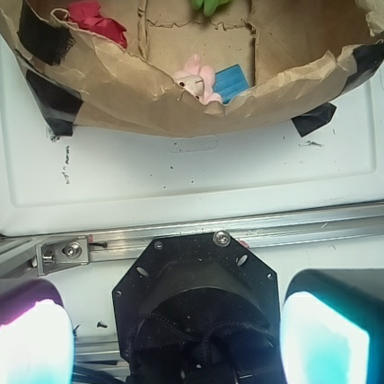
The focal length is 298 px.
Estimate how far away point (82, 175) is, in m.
0.275
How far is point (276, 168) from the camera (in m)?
0.278
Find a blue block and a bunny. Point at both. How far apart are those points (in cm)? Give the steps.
Blue block: at (231, 84), depth: about 27.3 cm
Bunny: at (196, 80), depth: about 26.7 cm
Gap in the image plane: about 3.2 cm
Depth gap = 27.3 - 26.7 = 0.6 cm
Total distance = sqrt(gap in the image plane^2 + depth gap^2) = sqrt(3.2^2 + 0.6^2) = 3.3 cm
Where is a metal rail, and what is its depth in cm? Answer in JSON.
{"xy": [297, 231], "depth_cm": 27.5}
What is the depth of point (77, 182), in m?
0.274
